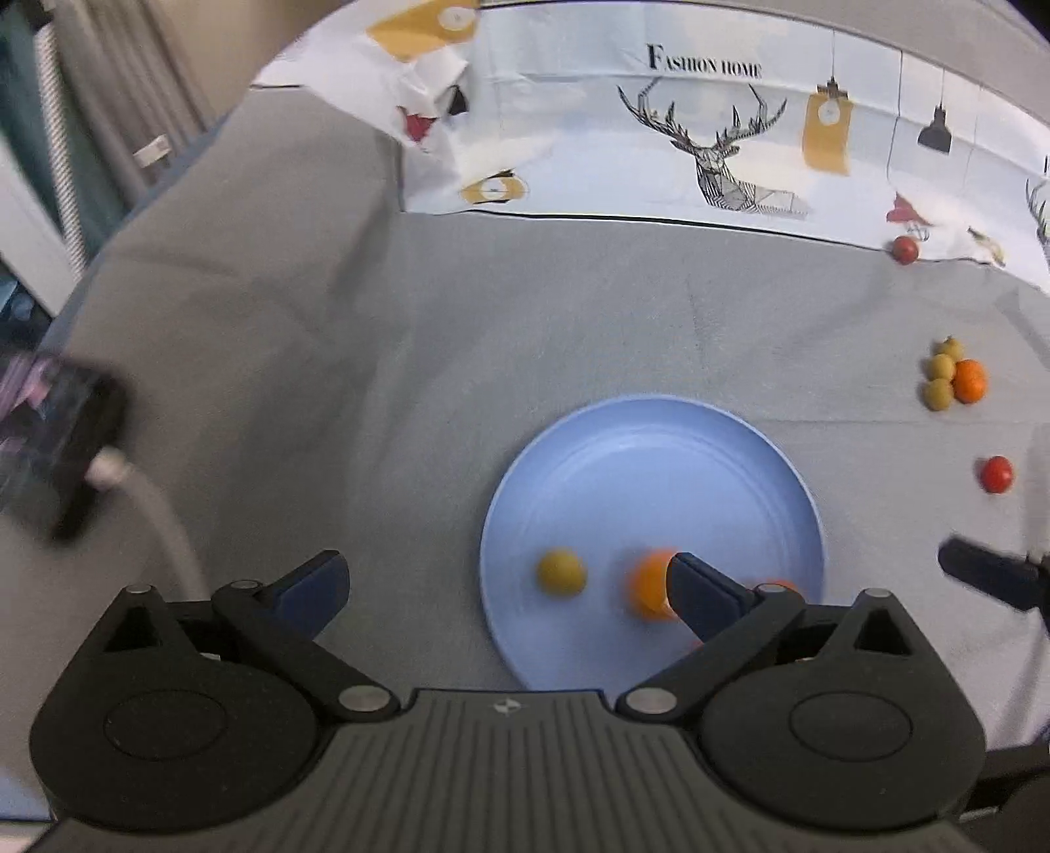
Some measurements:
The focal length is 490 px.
**Question:** Measure the width of the small yellow-green fruit @ (559, 573) from the image.
a. 14 millimetres b. 7 millimetres c. 4 millimetres d. 26 millimetres
**Answer:** d. 26 millimetres

**Question:** How much distance separates the camera from the grey cloth @ (340, 368)?
a. 279 millimetres b. 158 millimetres
**Answer:** a. 279 millimetres

**Question:** The blue plate is how far from the camera?
a. 602 millimetres b. 131 millimetres c. 281 millimetres
**Answer:** c. 281 millimetres

**Question:** Range to the small yellow-green fruit @ (559, 573)?
a. 245 millimetres b. 170 millimetres
**Answer:** a. 245 millimetres

